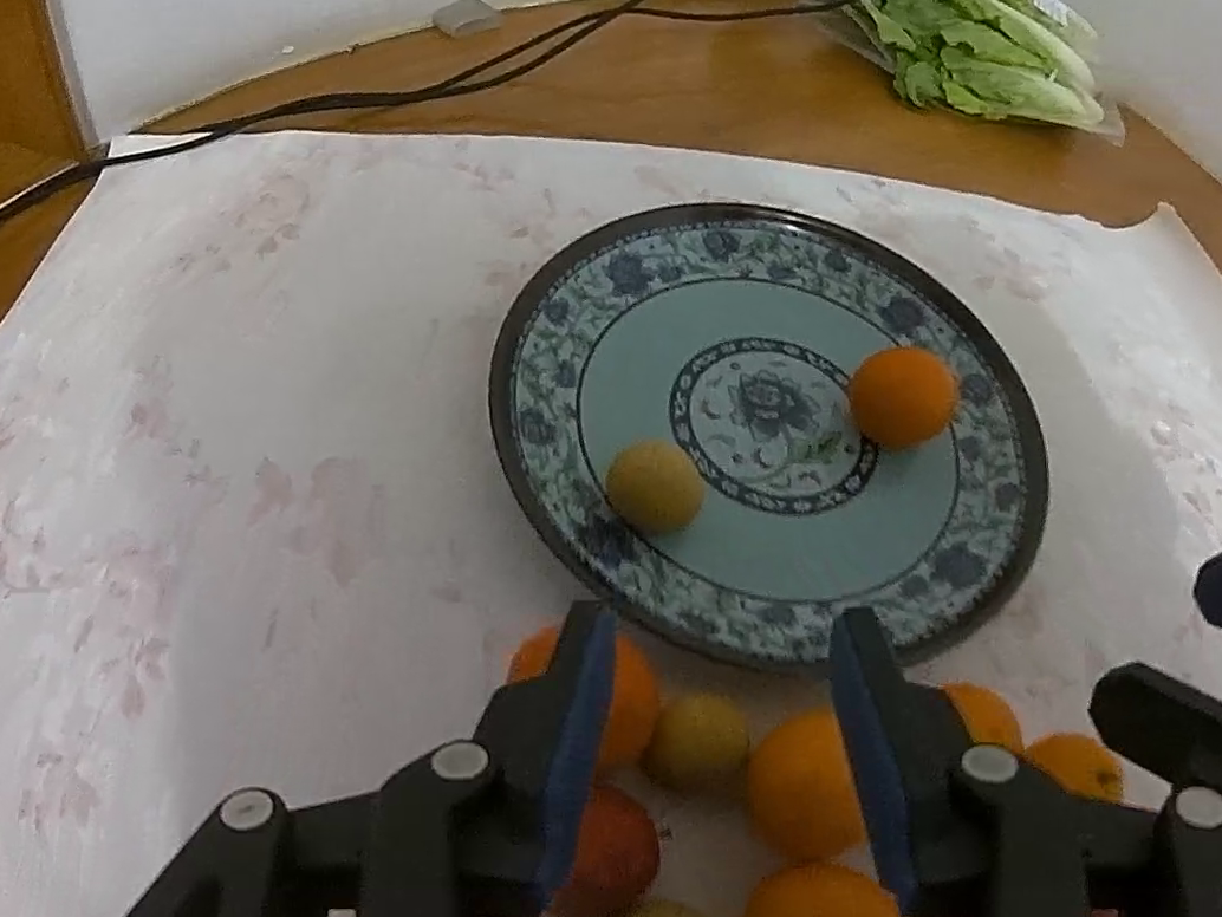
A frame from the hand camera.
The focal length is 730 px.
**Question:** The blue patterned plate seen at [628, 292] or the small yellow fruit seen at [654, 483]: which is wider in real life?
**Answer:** blue patterned plate

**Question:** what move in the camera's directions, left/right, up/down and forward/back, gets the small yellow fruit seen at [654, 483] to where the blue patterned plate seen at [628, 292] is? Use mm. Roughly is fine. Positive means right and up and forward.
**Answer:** (-14, 61, 58)

